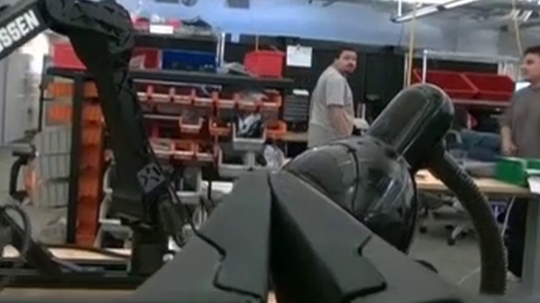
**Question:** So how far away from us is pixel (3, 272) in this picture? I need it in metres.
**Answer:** 0.69 m

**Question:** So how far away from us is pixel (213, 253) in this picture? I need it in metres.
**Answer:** 0.07 m

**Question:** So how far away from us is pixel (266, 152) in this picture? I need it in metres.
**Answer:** 2.26 m

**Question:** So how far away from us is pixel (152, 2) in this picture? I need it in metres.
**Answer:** 4.82 m

